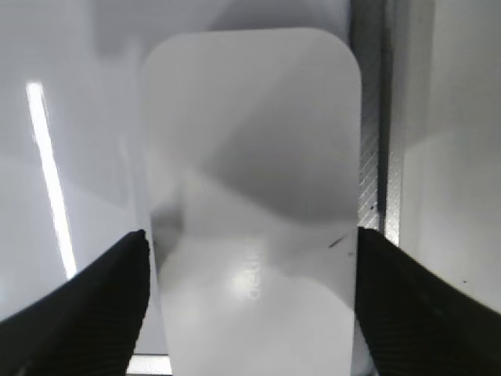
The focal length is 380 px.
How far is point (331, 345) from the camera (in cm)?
12.1
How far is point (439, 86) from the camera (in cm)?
13.2
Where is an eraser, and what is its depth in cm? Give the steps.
Location: (250, 157)
Opposite edges: (151, 203), (358, 201)
Size in pixels = √((358 - 151)² + (203 - 201)²) = 207 px
True size ≈ 5.8 cm
Distance from the camera = focal length × true size / size in pixels = 380 × 5.8 / 207 = 10.6 cm
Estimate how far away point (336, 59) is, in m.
0.10
